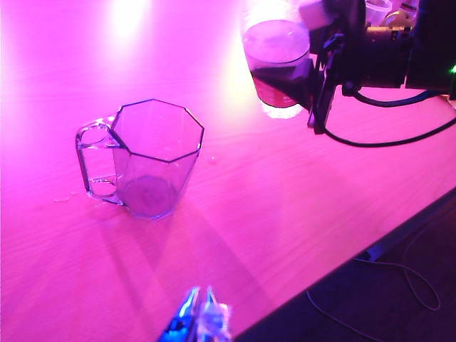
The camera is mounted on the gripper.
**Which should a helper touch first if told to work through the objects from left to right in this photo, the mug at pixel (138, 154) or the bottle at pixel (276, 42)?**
the mug

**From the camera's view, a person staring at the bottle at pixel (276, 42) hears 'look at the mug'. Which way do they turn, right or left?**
left

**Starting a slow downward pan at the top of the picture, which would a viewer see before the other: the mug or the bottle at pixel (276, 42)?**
the bottle

